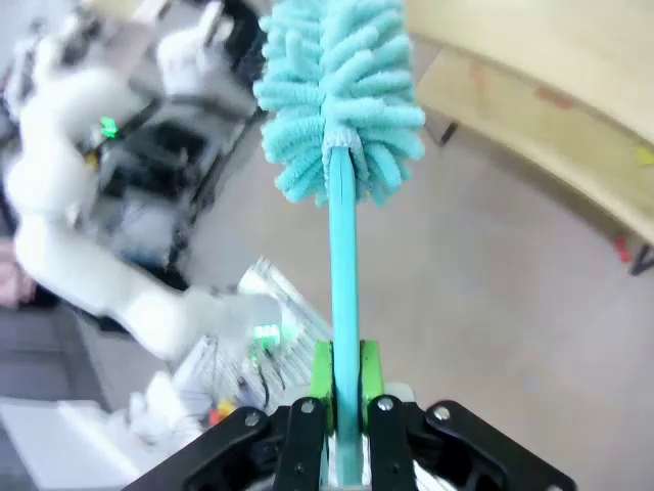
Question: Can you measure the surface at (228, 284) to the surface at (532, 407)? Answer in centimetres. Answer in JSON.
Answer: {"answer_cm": 185.6}

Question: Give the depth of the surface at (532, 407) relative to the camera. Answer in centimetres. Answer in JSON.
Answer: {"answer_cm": 46.4}

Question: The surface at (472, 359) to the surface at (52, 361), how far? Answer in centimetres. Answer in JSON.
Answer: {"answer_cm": 404.8}

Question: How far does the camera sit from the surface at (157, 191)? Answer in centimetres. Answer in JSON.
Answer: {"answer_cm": 211.7}

